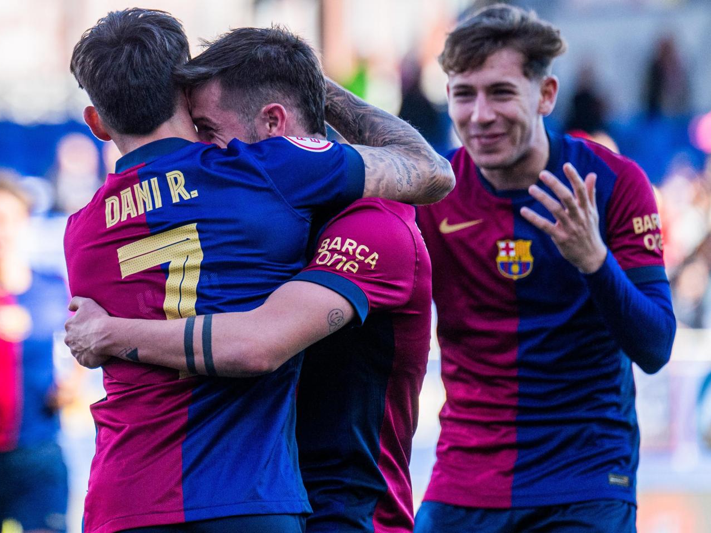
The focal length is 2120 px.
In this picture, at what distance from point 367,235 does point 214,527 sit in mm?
841

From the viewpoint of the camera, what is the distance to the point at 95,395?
15894 mm

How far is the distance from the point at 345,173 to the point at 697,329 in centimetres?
1659

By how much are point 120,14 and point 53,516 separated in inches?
247

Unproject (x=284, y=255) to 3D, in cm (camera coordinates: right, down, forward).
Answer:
(-17, -3, 494)

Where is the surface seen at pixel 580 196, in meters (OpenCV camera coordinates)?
(0.64, -0.20, 5.99)

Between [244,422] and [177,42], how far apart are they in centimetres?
99

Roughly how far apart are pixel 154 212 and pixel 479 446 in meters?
2.38

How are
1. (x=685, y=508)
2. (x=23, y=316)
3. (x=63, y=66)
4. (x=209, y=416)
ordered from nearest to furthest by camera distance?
(x=209, y=416)
(x=23, y=316)
(x=685, y=508)
(x=63, y=66)

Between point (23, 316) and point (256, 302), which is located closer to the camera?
point (256, 302)

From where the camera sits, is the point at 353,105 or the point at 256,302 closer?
the point at 256,302

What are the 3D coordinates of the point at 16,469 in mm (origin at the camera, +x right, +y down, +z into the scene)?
(-1793, 1075, 11208)

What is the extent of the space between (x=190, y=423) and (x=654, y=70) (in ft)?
90.1

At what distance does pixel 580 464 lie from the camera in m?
6.75

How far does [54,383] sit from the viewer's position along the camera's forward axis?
1170cm

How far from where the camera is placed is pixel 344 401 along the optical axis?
5203 mm

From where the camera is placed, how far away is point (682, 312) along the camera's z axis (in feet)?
72.4

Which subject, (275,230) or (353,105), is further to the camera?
(353,105)

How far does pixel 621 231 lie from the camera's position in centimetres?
683

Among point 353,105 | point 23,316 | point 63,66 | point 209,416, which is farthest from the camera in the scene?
point 63,66

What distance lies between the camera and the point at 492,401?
6.93 meters

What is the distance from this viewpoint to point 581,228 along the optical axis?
5.98 meters

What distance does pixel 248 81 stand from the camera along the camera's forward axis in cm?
519
